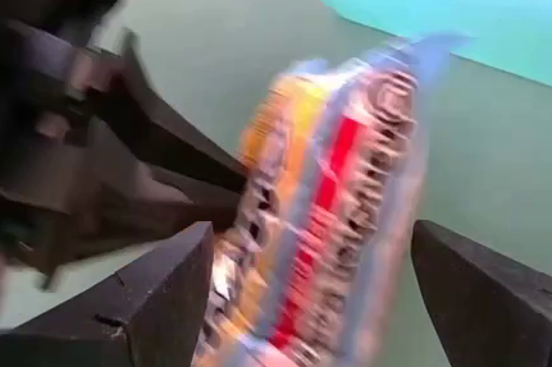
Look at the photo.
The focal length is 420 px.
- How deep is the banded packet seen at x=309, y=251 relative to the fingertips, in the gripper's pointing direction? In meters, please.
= 0.018
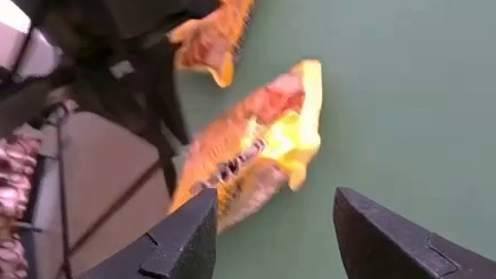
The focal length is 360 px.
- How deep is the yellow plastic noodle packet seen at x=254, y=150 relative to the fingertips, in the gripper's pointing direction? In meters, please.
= 0.119
